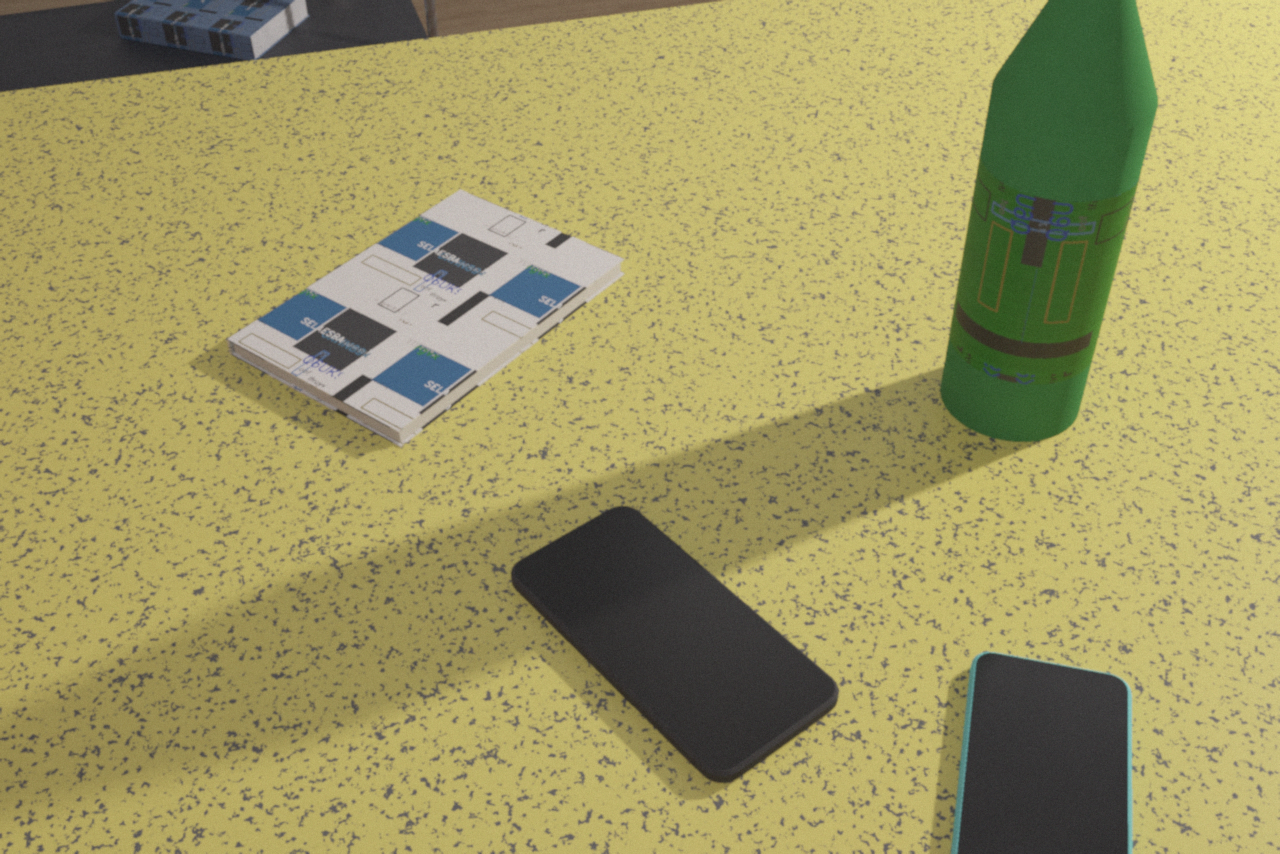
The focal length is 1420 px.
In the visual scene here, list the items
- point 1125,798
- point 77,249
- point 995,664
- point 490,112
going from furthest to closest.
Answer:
point 490,112
point 77,249
point 995,664
point 1125,798

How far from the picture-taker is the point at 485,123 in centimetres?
102.1

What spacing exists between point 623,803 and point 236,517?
0.261 m

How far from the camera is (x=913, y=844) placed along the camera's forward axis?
1.893ft

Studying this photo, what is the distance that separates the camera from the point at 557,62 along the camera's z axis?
1.091m

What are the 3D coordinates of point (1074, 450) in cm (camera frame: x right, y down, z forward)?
(23.1, 1.2, 75.5)

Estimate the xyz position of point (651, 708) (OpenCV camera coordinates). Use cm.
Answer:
(0.5, 12.3, 61.9)

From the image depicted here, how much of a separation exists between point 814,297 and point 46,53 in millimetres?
1384

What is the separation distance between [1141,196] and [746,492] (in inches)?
15.53

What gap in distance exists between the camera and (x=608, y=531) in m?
0.700

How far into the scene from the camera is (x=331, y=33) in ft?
6.190

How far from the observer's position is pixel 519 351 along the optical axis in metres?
0.820

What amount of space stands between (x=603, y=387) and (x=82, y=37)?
54.82 inches

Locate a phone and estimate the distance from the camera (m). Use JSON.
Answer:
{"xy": [675, 642], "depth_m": 0.647}

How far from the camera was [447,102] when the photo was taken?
104.5 centimetres

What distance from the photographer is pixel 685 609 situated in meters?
0.662

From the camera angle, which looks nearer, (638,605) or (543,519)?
(638,605)
